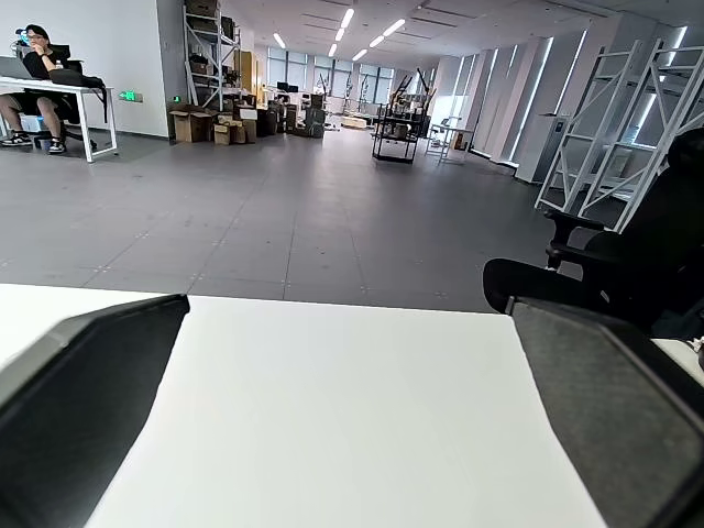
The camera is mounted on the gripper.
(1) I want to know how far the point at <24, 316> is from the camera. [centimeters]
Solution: around 38.0 cm
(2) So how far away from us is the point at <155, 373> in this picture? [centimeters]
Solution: around 8.5 cm
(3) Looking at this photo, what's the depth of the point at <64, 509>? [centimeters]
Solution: around 5.5 cm
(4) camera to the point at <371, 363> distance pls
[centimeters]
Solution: around 39.7 cm
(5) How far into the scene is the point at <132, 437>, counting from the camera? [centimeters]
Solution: around 7.7 cm
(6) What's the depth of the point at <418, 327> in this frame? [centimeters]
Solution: around 47.7 cm
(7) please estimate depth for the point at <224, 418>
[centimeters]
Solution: around 30.7 cm
